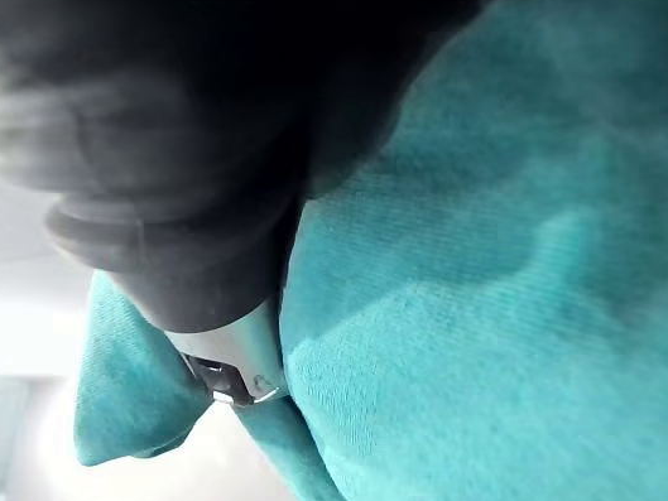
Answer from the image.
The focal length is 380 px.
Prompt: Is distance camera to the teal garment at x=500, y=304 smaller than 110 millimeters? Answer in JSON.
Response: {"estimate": true}

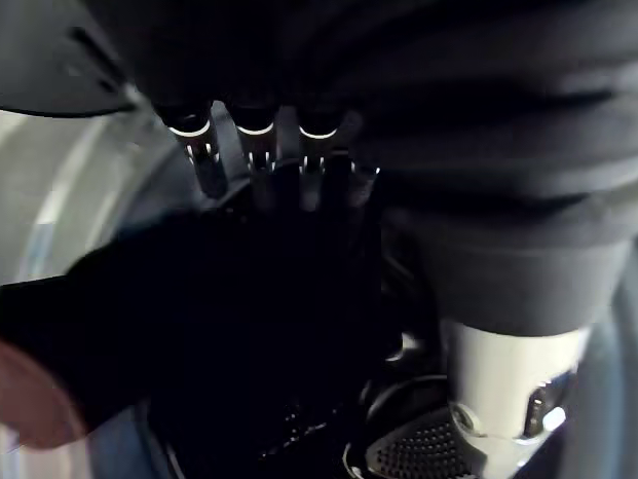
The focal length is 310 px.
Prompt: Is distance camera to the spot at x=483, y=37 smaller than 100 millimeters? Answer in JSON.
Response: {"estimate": true}

